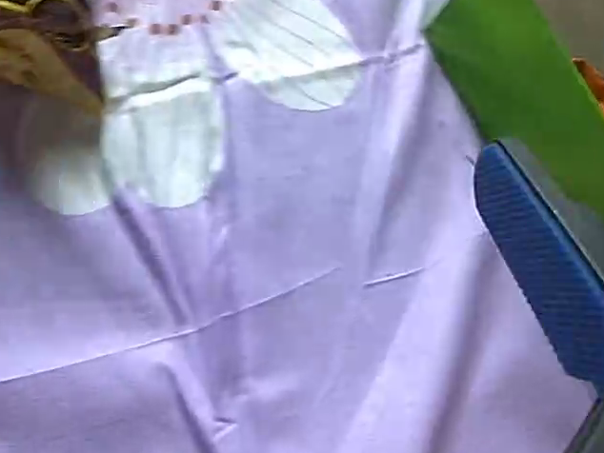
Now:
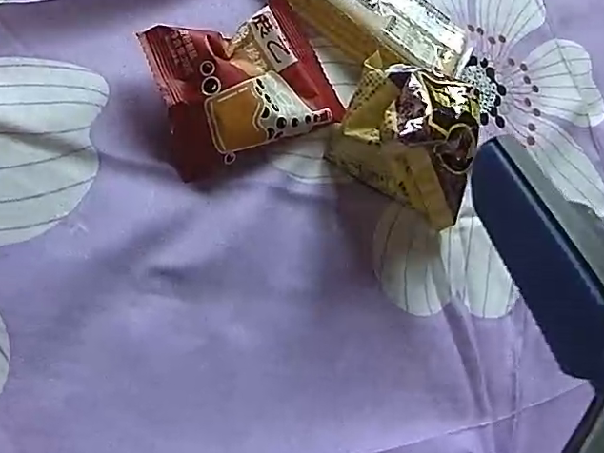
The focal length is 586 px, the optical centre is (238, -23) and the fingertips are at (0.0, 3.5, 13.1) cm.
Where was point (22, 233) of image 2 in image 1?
out of view
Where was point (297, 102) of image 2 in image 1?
out of view
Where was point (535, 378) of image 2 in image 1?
[257, 275]
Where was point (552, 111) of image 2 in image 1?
out of view
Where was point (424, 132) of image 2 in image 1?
out of view
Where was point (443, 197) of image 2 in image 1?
[76, 78]
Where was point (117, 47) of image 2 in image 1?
out of view
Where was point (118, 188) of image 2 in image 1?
out of view
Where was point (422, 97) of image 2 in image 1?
out of view
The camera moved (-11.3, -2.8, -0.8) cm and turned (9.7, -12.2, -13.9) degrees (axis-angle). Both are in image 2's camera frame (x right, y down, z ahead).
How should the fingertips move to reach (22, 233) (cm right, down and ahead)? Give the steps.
In image 1: out of view, so can't triangulate
Depth by eye ≈ 17.2 cm
Right of the camera ≈ -7.2 cm
Down from the camera ≈ 8.5 cm
Offset = (right, down, depth) − fingertips = (-7.2, 8.5, 17.2) − (0.0, 3.5, 13.1) = (-7.2, 5.0, 4.1) cm
Would closing now pinch that exact spot? no
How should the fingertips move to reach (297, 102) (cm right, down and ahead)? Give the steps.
In image 1: out of view, so can't triangulate
Depth by eye ≈ 24.0 cm
Right of the camera = (x − centre x) × depth ÷ focal length = (297 − 238) × 24.0 ÷ 586 = 2.4 cm
Down from the camera = (y − centre y) × depth ÷ focal length = (102 − (-23)) × 24.0 ÷ 586 = 5.1 cm
Offset = (right, down, depth) − fingertips = (2.4, 5.1, 24.0) − (0.0, 3.5, 13.1) = (2.4, 1.6, 10.9) cm
Would closing now pinch that exact spot? no
